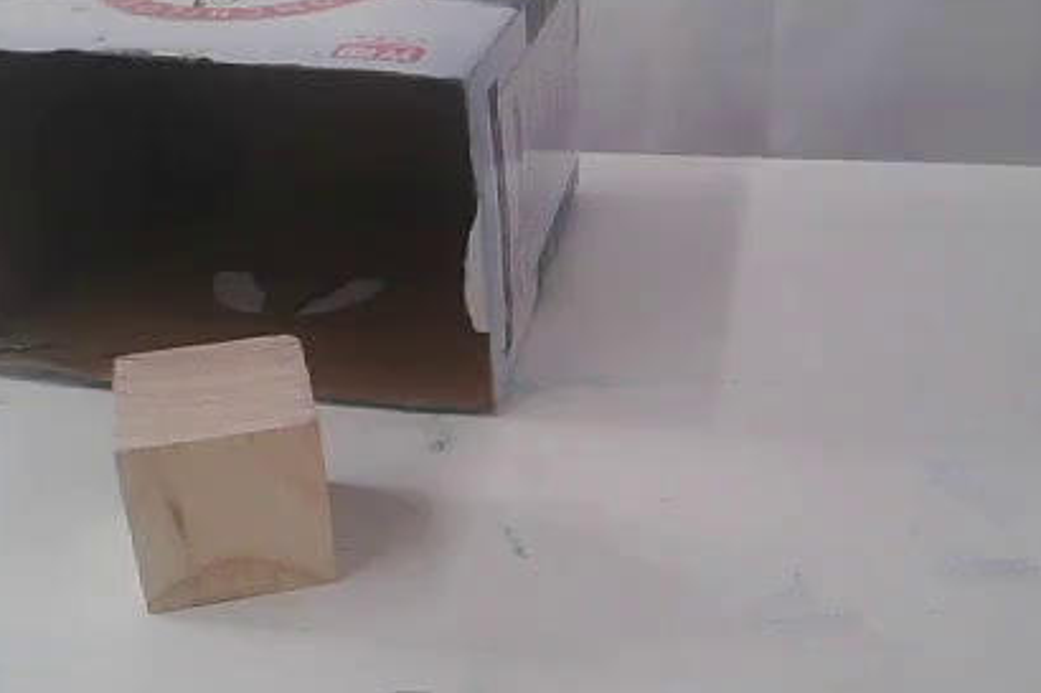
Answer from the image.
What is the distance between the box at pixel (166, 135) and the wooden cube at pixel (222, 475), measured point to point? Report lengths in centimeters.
31 centimeters
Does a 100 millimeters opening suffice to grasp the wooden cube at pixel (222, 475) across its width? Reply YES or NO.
YES
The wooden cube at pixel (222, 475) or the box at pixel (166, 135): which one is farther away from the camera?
the box
